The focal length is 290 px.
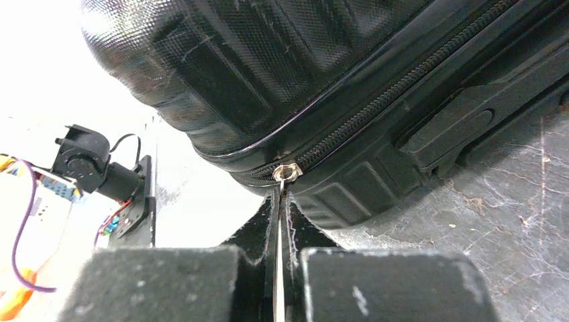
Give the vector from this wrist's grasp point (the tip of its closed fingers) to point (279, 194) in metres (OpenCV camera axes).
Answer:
(0.000, -0.002, -0.016)

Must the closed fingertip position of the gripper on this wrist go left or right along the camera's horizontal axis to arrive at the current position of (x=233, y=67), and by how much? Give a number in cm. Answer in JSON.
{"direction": "left", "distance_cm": 1.9}

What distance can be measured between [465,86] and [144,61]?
0.513ft

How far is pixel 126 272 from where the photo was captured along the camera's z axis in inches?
1.27

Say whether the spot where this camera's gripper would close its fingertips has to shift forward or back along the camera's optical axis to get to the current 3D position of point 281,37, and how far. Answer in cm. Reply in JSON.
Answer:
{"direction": "back", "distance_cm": 3.2}

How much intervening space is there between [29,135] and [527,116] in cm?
57.5

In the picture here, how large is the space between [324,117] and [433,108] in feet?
0.209

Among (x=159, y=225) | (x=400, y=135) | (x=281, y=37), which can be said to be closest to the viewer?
(x=281, y=37)

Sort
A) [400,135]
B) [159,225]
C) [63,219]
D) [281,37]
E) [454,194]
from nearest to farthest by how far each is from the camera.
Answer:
1. [281,37]
2. [400,135]
3. [454,194]
4. [159,225]
5. [63,219]

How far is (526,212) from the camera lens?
0.170 metres

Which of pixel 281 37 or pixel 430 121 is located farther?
pixel 430 121

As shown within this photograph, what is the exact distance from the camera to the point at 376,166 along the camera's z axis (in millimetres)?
170

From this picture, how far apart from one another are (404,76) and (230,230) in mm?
253

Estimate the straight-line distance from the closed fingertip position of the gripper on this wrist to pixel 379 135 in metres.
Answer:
0.063

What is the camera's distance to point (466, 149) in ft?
0.580

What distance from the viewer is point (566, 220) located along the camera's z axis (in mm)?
158

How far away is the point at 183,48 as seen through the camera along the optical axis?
0.113 meters

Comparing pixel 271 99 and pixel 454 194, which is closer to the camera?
pixel 271 99

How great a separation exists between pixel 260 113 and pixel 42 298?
2.237 feet

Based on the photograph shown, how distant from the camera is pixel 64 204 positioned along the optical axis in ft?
2.668

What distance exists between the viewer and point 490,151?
0.180 metres

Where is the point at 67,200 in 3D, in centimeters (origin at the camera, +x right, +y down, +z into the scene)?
(-61.5, 11.1, 82.0)

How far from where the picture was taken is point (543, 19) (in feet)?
0.467

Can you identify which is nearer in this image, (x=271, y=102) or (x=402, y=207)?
(x=271, y=102)

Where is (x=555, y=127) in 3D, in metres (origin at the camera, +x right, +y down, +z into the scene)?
(0.175, -0.022, 0.185)

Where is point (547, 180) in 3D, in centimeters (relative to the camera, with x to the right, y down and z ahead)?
(15.9, 1.1, 17.3)

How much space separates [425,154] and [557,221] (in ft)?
0.281
